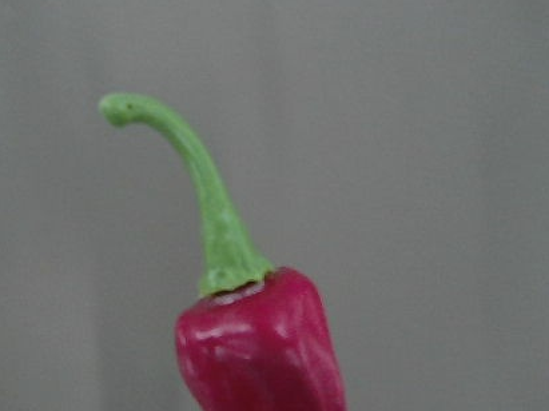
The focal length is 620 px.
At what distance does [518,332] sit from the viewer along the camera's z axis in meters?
0.254

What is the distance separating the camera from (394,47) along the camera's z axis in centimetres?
26.6

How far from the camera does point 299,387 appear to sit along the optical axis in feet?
0.543

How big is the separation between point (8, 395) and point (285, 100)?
0.563ft

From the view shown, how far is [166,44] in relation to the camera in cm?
27.0

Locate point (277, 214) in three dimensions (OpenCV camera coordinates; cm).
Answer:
(0.1, 0.4, 26.0)

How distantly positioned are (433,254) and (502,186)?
40mm

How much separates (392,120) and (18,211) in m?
0.165

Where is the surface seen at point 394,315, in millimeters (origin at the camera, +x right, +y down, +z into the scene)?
(49, 45, 255)

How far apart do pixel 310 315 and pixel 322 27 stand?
13.9cm

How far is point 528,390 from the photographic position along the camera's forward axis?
0.250 metres

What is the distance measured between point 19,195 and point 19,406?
0.089 m

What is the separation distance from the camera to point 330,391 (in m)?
0.169

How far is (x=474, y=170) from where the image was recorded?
0.260 meters

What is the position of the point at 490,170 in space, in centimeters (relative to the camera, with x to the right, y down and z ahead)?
(9.0, -1.5, 26.0)

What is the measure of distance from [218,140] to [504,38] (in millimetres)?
129

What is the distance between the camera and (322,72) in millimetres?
266

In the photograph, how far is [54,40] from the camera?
0.893 feet
